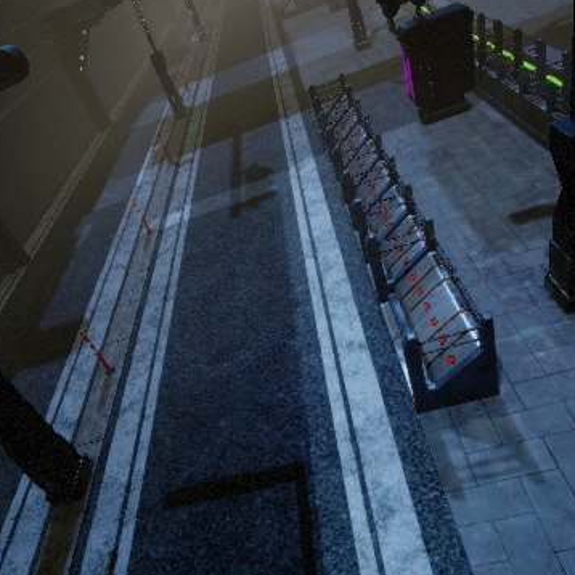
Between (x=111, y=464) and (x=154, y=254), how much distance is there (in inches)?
244

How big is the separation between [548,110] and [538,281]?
4140 millimetres

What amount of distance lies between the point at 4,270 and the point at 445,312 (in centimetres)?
1255

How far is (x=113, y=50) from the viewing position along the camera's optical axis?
102ft

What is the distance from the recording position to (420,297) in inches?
297

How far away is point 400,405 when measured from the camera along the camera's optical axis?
22.1ft

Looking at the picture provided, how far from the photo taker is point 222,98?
21762 mm

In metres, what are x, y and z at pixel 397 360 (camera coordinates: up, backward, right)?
(-1.07, -7.38, 1.56)

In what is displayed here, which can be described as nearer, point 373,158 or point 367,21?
point 373,158

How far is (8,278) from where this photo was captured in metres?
14.1

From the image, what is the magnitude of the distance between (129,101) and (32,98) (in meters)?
8.81

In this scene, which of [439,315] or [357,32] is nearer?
[439,315]

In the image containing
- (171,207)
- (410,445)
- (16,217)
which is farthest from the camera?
(16,217)

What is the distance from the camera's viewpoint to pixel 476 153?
37.5ft

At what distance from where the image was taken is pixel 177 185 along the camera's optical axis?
15684mm

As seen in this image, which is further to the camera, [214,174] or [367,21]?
[367,21]

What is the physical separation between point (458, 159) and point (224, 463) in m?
8.23

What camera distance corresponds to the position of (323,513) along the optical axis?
229 inches

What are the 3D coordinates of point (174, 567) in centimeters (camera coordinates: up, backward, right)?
(-333, -578, -135)

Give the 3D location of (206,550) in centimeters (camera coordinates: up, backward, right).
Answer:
(-314, -585, -97)

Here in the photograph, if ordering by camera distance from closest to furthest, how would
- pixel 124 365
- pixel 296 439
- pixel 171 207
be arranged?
pixel 296 439, pixel 124 365, pixel 171 207

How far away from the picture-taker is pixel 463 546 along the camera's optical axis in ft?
16.7

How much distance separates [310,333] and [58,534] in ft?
15.5
